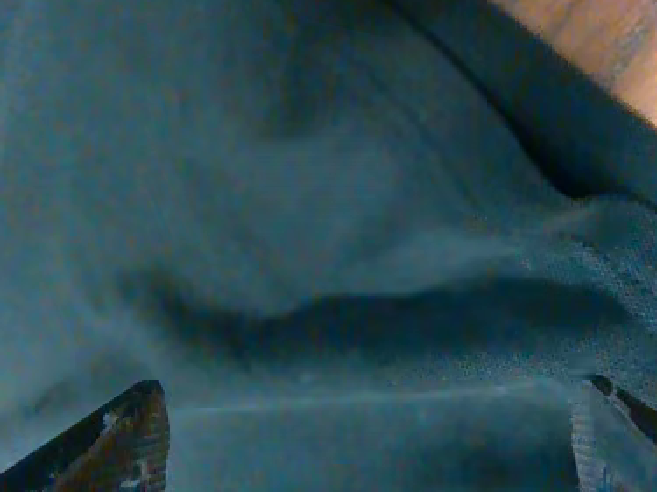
| sideways and up-down fingertip shift to the cloth near [209, 168] (centimeters; use signs: + is right and down) | [-4.1, -2.1] |
| the cloth near [209, 168] forward distance from tips along the tool axis (centimeters) | 6.8 |
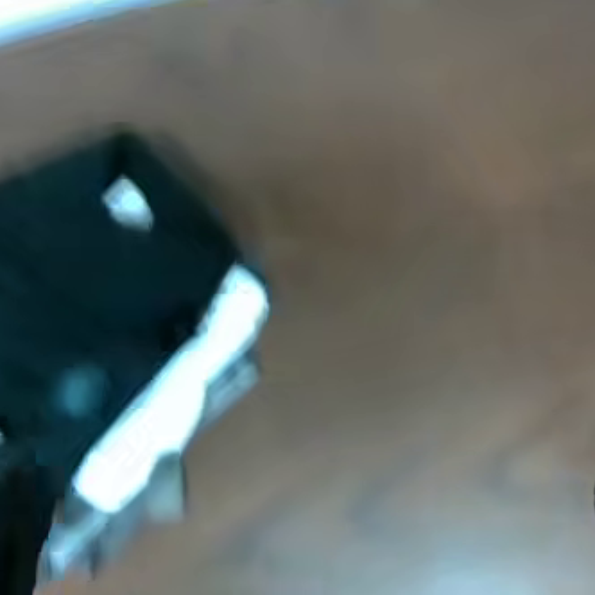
| the black fabric near [42, 291] forward distance from tips along the tool axis (centimeters) | 26.5 |
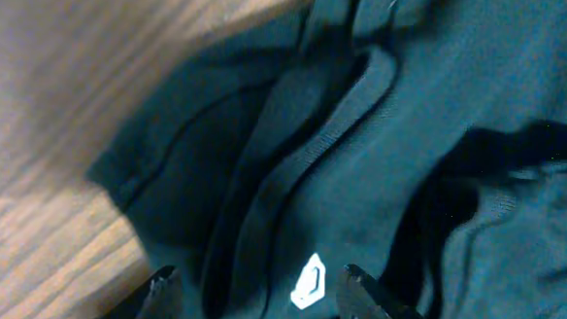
| the cloth near [378, 104] forward distance from tips along the tool axis (centimeters) | 4.5 |
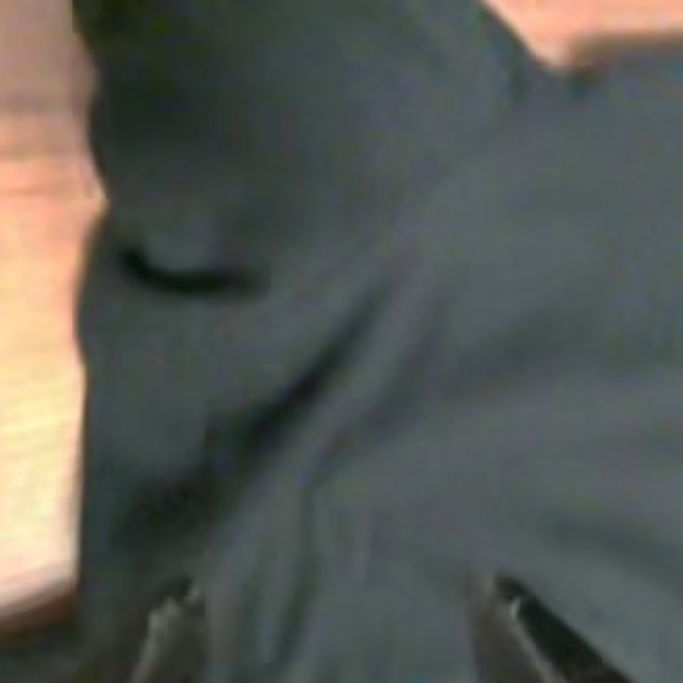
| the cloth near [537, 323] forward distance from tips along the tool axis (centimeters) | 16.7 |
